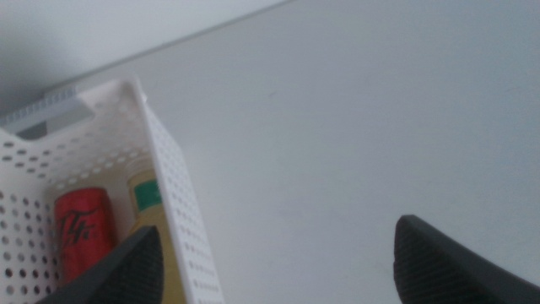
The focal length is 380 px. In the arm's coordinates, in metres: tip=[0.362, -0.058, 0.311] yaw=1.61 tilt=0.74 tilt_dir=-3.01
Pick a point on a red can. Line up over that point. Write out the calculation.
Red can: pixel (83, 214)
Going straight down, the gripper lands at: (305, 285)
Offset right in the picture ≈ -0.203 m
Offset up in the picture ≈ 0.068 m
Picture right, in the arm's axes = (cos(yaw), sin(yaw)) = (cos(1.61), sin(1.61)) = (-0.039, 0.999)
Picture up, in the arm's axes = (-sin(yaw), cos(yaw)) = (-0.999, -0.039)
Move = offset right · picture right + offset up · picture up = -0.203 · (-0.039, 0.999) + 0.068 · (-0.999, -0.039) = (-0.060, -0.205) m
New position = tip + move = (0.362, -0.058) + (-0.060, -0.205) = (0.302, -0.263) m
Distance to move = √((-0.060)² + (-0.205)²) = 0.214 m
Lined up before moving (within 0.02 m)? 0.214 ≥ 0.02, so no
